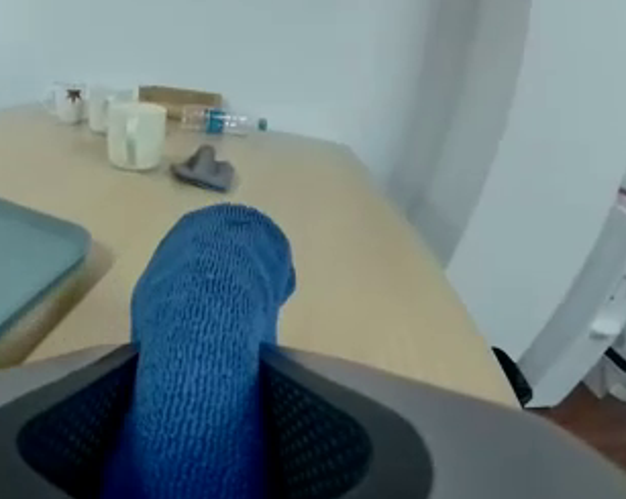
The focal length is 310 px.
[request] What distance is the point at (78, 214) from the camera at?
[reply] about 0.233 meters
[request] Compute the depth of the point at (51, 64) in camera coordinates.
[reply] about 0.683 meters
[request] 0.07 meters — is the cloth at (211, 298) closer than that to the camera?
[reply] nope
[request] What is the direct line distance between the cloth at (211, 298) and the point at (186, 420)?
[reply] about 0.040 meters
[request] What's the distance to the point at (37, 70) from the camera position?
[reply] about 0.682 meters
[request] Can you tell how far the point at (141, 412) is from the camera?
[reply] about 0.069 meters
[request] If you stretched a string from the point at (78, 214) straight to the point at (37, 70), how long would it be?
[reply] about 1.060 meters
